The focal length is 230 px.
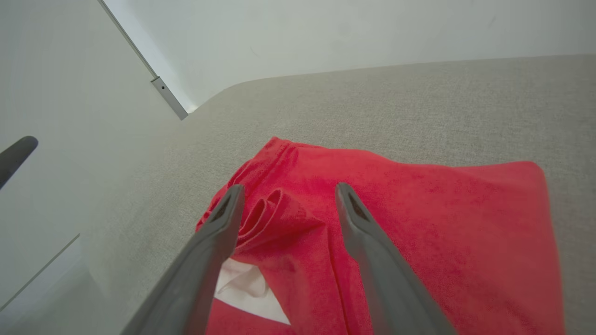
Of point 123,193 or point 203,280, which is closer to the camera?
point 203,280

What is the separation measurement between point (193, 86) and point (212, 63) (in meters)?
0.21

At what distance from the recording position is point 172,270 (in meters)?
0.07

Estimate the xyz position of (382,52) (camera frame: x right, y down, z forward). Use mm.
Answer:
(181, -290, 498)

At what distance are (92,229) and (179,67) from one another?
0.80m

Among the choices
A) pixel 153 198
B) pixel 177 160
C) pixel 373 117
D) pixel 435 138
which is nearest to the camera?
pixel 435 138

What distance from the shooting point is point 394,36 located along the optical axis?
1.519ft

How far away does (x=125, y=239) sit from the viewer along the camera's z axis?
1.018ft

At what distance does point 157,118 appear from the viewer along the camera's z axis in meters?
0.98

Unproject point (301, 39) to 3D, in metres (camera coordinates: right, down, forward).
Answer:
(0.006, -0.368, 0.573)

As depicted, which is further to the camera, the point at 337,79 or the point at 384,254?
the point at 337,79

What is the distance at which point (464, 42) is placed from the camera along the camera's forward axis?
16.07 inches

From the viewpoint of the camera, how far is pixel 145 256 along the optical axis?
0.882ft

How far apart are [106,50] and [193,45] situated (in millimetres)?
341

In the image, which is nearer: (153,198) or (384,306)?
(384,306)

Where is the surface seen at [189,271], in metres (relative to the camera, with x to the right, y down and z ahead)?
(-0.032, 0.026, 0.067)

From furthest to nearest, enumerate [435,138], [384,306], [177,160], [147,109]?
[147,109]
[177,160]
[435,138]
[384,306]

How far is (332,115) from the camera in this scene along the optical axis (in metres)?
0.29

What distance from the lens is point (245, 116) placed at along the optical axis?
0.41 m

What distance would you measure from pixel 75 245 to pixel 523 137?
1.22 m

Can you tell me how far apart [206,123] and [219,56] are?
431mm

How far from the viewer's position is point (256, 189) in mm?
193

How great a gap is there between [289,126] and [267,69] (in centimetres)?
48.2
